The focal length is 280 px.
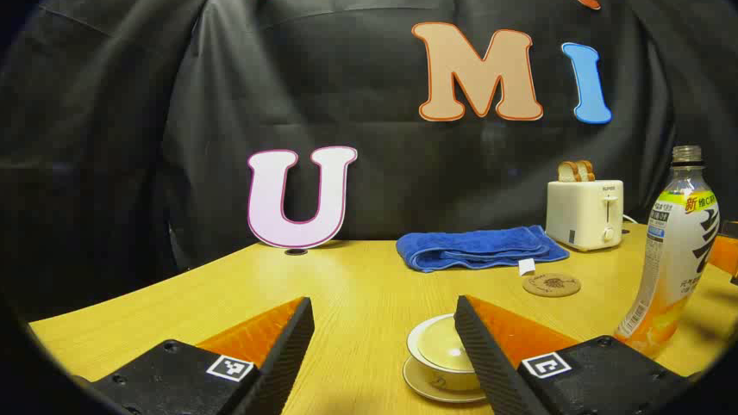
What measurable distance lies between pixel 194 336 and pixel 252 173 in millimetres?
559

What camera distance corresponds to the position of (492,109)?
24.17 inches

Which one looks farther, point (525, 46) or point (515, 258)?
point (525, 46)

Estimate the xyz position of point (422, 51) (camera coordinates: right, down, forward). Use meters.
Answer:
(0.140, -0.466, 0.610)

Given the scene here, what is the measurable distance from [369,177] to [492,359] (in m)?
0.610

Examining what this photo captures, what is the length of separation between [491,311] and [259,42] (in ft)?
2.919

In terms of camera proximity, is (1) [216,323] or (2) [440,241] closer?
(1) [216,323]

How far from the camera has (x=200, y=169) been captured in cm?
63.4

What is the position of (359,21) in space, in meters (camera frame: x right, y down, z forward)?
(-0.035, -0.589, 0.612)

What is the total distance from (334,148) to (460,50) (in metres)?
0.451

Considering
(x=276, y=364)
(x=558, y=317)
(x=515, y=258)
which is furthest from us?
(x=515, y=258)

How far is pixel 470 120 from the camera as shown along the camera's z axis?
62.7 centimetres

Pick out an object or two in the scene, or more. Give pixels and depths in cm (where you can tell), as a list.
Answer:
- round cork coaster (552, 285): 31.8 cm
- water bottle (672, 253)
- wooden table (349, 280): 43.3 cm
- folded blue towel (478, 247): 49.3 cm
- teacup (440, 352)
- white toaster (584, 213): 42.4 cm

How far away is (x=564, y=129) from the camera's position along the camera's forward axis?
59.7 centimetres

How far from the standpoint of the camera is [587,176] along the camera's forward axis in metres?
0.466

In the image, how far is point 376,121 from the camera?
25.67 inches

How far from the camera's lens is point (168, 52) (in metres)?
0.508

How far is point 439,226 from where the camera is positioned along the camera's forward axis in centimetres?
67.9
